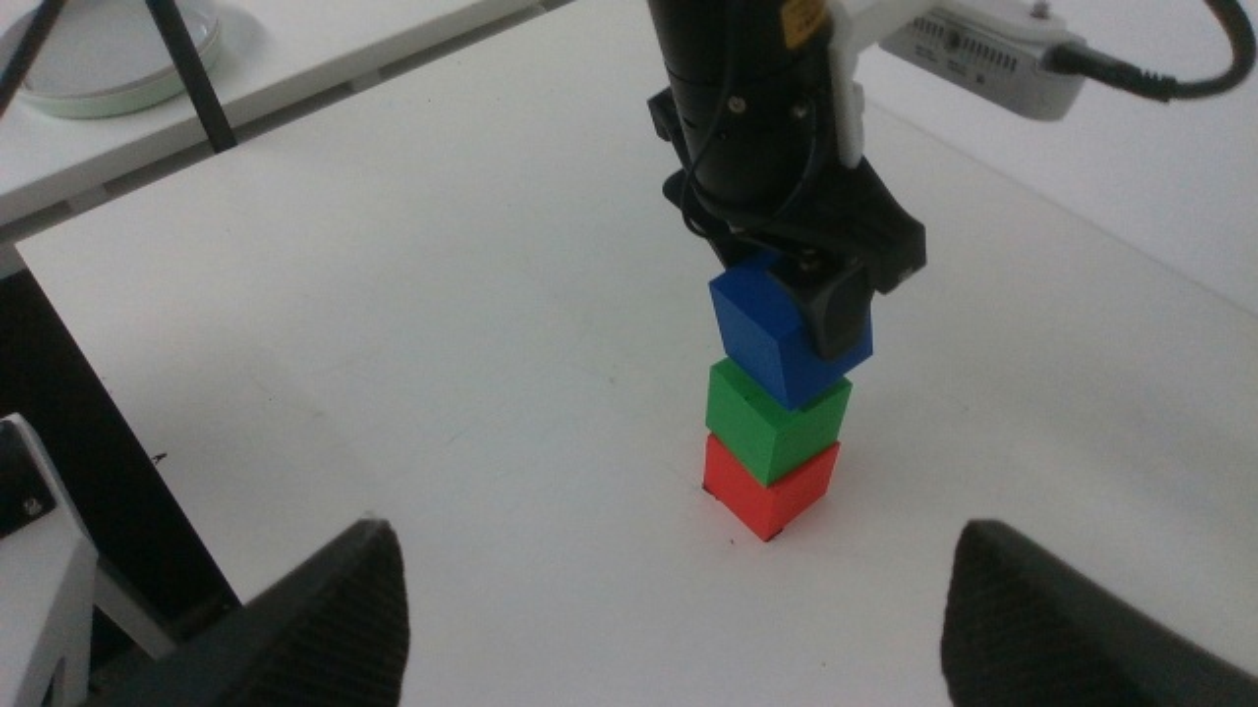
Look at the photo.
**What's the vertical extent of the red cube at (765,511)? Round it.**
5 cm

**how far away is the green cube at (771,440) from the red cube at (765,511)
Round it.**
6 cm

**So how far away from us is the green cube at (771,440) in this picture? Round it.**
41 cm

